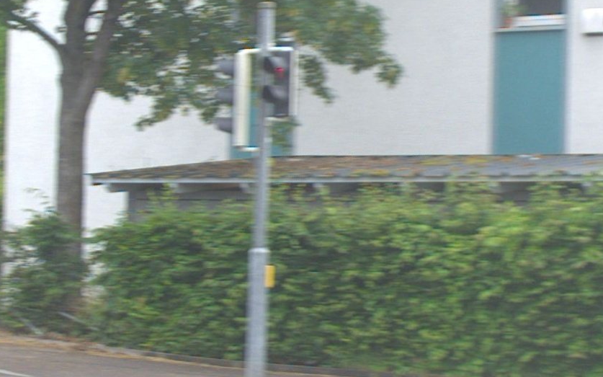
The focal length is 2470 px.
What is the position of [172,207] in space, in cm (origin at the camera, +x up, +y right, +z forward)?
(-22, -149, 2842)

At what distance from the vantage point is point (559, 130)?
3043 cm

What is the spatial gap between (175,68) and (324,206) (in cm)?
503

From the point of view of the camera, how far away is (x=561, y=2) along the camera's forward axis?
1218 inches

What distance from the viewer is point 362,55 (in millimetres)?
26867

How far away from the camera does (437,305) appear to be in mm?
23658

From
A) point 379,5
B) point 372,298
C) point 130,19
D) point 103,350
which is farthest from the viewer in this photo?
point 379,5

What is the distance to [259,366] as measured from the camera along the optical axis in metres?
24.4

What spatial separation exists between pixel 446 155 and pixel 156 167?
4689mm

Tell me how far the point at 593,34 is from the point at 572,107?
91 cm

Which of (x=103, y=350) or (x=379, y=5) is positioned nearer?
(x=103, y=350)

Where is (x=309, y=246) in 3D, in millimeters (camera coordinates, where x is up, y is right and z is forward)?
(-574, 75, 24401)

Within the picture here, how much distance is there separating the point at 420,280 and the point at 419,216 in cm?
62

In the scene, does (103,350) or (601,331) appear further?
(103,350)

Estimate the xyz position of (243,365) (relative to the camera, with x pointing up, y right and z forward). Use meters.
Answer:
(-1.75, -0.57, 24.41)

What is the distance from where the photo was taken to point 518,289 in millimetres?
23405

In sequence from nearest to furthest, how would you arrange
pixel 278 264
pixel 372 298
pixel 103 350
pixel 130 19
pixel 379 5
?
pixel 278 264 → pixel 372 298 → pixel 103 350 → pixel 130 19 → pixel 379 5

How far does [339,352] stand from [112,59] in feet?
18.7

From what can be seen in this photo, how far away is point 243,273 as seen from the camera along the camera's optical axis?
25034 millimetres

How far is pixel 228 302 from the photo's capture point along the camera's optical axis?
2472 cm

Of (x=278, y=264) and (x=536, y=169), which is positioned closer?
(x=278, y=264)

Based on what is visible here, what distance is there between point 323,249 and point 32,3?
18.8 ft

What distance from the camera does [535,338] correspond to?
23.3 meters
